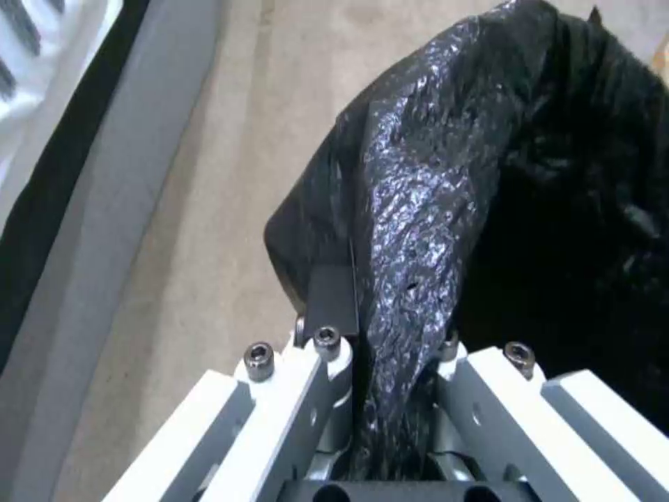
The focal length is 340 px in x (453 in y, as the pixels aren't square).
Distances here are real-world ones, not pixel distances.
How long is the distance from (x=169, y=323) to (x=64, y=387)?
0.514 feet

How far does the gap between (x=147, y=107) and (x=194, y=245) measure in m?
0.23

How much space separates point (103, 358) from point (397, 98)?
2.118ft

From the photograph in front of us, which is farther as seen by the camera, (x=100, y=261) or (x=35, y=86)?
(x=100, y=261)

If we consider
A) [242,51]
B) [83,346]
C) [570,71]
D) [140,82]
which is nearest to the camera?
[570,71]

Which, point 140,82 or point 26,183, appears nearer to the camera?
point 26,183

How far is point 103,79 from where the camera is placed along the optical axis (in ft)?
1.70

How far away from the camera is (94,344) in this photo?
1.856ft

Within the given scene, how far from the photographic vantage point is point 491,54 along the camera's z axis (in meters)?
0.12

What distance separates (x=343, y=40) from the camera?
87.3 centimetres

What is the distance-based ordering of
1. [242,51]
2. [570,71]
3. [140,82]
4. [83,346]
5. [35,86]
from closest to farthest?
[570,71], [35,86], [83,346], [140,82], [242,51]

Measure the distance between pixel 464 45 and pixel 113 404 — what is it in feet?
2.05

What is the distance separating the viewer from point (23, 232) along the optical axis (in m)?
0.39

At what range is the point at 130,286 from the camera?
632 mm

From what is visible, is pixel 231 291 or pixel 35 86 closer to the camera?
pixel 35 86

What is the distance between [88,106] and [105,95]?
5.0cm

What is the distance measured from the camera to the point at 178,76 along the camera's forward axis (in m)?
0.77

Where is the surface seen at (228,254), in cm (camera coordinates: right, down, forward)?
(-20.0, 0.1, 63.2)

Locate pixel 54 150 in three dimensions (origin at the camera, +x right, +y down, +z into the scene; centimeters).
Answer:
(-35.7, -9.7, 42.7)

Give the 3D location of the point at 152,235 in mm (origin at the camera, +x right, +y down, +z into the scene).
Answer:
(-369, -28, 679)

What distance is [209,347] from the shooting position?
558 millimetres

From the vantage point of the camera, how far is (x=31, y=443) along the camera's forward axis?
0.46 m

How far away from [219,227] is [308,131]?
0.24 meters
